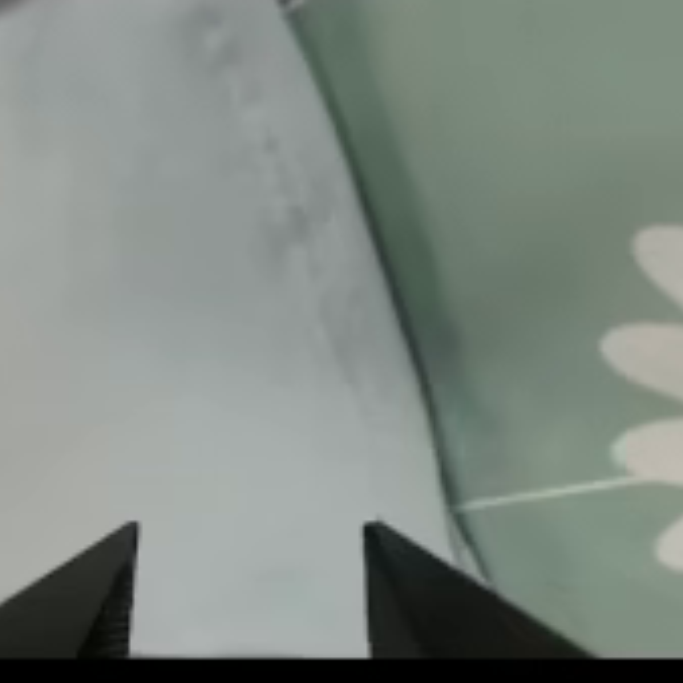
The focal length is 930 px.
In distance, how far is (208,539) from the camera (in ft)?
0.864

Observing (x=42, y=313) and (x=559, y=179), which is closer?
(x=559, y=179)

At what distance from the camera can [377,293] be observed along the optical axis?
21.1 centimetres

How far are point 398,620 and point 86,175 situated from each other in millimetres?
143

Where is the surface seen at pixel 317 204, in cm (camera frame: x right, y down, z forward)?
(-0.6, -3.1, 21.1)

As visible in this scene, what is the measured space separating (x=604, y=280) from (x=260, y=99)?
0.084m

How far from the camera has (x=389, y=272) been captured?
0.208m

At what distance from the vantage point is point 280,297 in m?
0.224

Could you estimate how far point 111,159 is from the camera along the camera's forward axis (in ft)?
0.773

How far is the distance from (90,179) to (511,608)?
15.5 centimetres

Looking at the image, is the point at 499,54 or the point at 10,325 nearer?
the point at 499,54

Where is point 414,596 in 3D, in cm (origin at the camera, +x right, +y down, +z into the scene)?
(1.2, 4.4, 15.9)

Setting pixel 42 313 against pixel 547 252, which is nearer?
pixel 547 252

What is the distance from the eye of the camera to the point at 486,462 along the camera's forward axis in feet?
0.694

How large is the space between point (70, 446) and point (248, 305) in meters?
0.090

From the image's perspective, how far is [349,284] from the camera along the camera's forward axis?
0.214 metres

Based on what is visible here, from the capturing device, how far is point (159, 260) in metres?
0.239

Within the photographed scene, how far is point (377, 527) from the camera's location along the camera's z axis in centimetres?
19.3

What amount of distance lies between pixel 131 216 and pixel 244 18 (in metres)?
0.061

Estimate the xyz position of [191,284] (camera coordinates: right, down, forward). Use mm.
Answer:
(-38, -15, 236)

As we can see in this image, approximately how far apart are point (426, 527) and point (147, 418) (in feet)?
0.282
